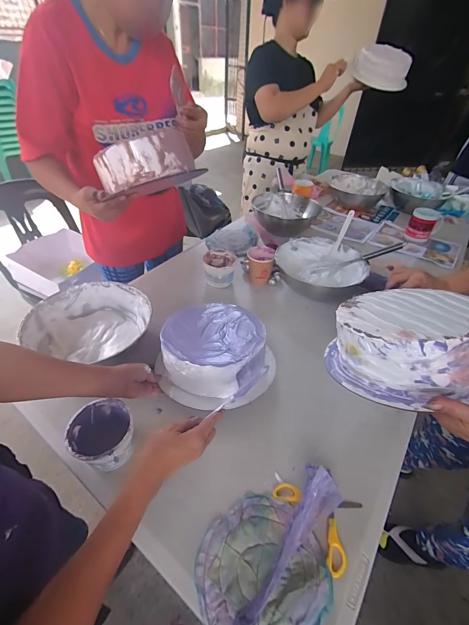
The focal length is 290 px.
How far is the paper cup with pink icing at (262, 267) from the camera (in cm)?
83.3
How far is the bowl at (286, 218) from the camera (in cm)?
105.5
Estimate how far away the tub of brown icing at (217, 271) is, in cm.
83.3
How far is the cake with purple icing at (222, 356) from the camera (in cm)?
55.9
